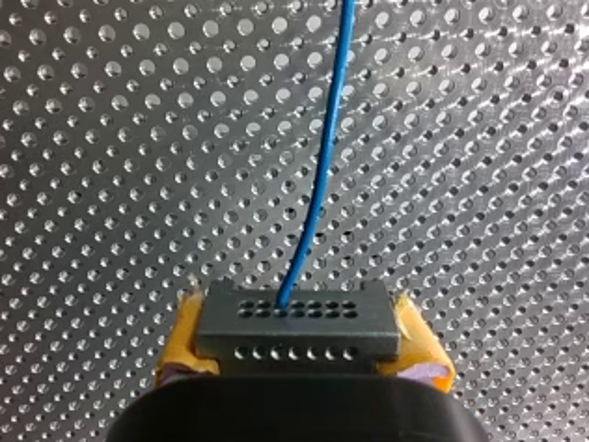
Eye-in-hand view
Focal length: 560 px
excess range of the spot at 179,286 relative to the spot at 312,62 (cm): 6.4
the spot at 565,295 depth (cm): 42.0
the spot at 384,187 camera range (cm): 37.6
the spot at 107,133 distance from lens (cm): 35.3
